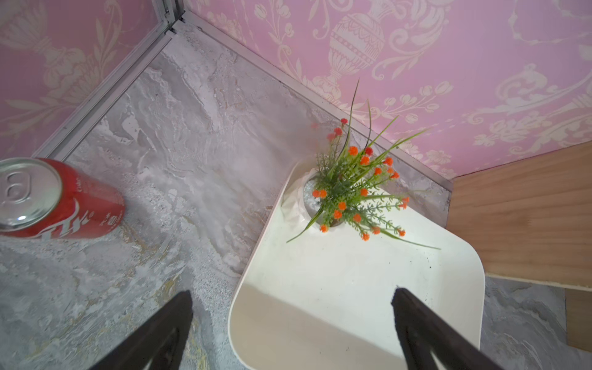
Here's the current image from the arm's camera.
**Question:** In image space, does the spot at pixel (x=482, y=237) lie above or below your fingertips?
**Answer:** Above

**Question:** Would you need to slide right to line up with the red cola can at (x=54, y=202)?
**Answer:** No

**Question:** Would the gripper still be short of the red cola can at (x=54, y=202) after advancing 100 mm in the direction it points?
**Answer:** No

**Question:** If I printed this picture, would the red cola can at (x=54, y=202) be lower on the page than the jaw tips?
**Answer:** No

